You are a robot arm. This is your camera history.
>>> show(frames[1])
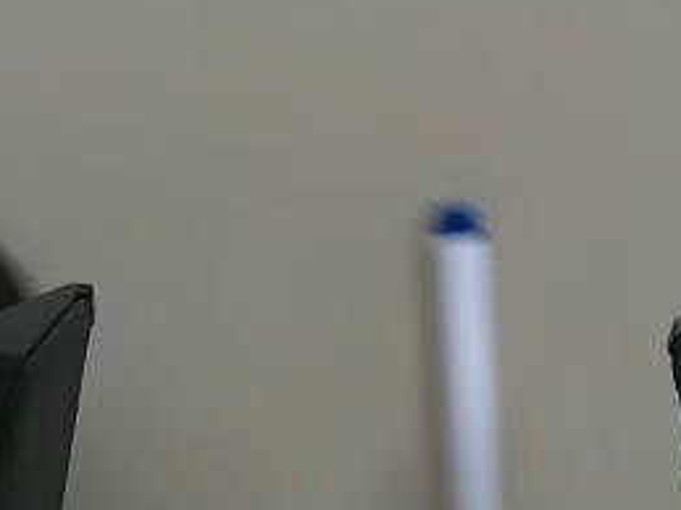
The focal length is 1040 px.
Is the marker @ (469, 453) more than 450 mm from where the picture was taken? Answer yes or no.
no

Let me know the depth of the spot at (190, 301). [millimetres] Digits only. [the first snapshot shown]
219

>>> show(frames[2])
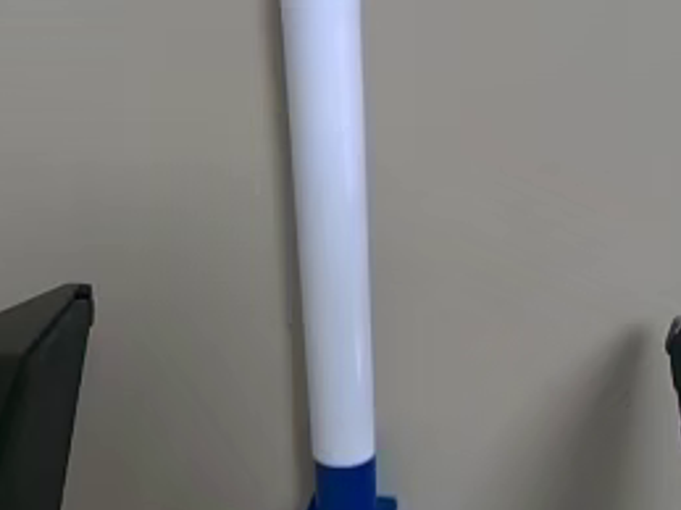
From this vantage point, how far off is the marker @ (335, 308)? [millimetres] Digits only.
143

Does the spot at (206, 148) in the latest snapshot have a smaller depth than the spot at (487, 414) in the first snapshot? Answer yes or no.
yes

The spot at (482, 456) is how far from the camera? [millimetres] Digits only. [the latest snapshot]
152

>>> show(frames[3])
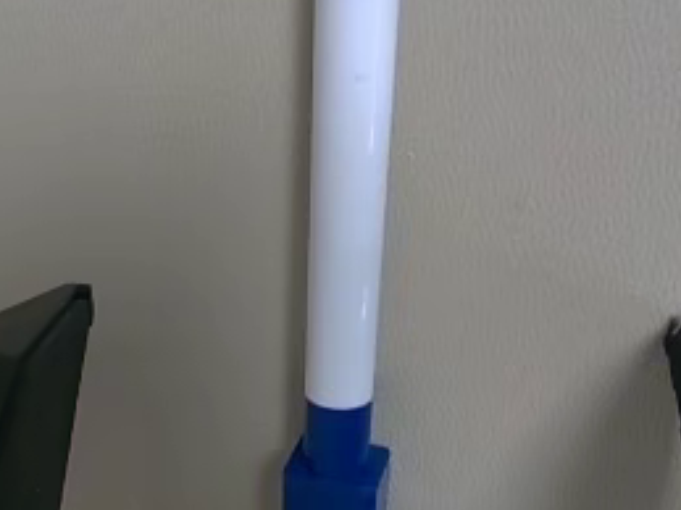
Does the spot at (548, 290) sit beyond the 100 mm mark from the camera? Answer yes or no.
yes

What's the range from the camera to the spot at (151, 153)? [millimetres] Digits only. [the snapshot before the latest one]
147

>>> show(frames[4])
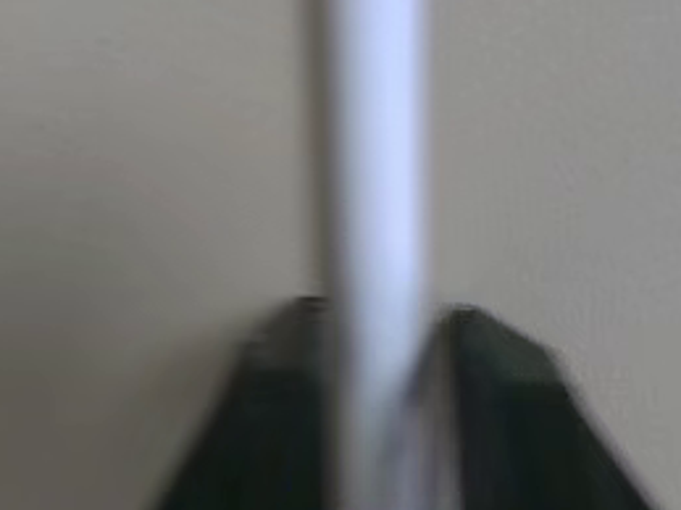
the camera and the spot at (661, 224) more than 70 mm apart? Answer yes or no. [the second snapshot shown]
yes

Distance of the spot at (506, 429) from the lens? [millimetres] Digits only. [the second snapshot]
150

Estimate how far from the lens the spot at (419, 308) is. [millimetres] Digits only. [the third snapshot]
139

